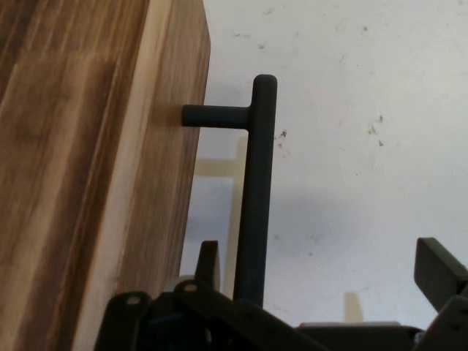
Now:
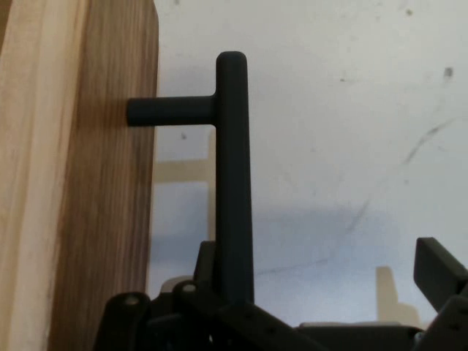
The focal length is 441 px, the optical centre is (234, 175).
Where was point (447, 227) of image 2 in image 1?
out of view
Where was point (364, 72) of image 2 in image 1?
out of view
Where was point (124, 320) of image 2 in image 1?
on the gripper
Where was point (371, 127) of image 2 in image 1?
out of view
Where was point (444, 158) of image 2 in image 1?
out of view
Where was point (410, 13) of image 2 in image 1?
out of view
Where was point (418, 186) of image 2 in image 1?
out of view
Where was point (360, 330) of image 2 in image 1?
on the gripper
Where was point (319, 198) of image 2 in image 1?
out of view
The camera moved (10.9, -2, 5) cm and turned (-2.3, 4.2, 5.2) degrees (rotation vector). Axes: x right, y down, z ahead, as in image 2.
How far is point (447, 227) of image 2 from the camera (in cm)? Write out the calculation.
In image 1: out of view, so can't triangulate
Depth ≈ 23.7 cm
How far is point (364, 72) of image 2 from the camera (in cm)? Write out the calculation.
In image 1: out of view, so can't triangulate
Depth ≈ 27.7 cm
